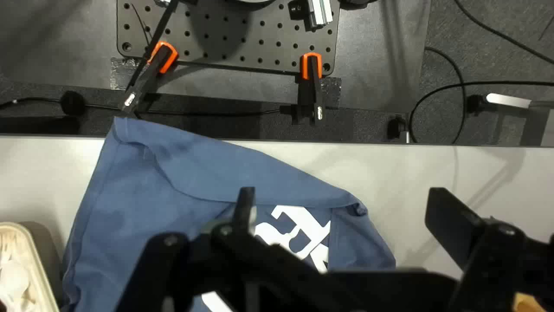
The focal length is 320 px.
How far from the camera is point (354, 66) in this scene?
1.644ft

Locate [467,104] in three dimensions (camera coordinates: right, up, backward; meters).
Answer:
(0.838, 0.232, -1.415)

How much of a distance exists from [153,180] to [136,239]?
0.301 feet

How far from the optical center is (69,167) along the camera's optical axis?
452 millimetres

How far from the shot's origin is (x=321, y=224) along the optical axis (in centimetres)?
52.9

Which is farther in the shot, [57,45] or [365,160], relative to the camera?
[365,160]

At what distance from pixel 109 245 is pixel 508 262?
0.499 m

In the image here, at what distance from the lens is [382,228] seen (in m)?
0.571

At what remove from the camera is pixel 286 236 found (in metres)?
0.518

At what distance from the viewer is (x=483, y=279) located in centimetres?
8.4

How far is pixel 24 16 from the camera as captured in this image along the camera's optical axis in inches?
15.82

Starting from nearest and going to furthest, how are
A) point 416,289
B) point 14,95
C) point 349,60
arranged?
point 416,289
point 349,60
point 14,95

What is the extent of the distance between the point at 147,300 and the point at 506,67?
5.757ft

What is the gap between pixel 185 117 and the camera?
1.173m

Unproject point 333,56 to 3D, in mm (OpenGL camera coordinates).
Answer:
(83, 153, -484)

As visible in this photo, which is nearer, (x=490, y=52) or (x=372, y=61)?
(x=372, y=61)

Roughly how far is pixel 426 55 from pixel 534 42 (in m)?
0.541

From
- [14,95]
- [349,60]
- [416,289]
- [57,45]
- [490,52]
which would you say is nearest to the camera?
[416,289]

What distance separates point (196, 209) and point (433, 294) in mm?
431

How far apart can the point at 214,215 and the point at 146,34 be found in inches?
10.47

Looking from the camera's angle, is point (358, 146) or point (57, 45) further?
point (358, 146)

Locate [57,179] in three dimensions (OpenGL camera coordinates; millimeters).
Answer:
(-315, -32, -452)

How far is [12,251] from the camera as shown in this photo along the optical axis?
441 mm
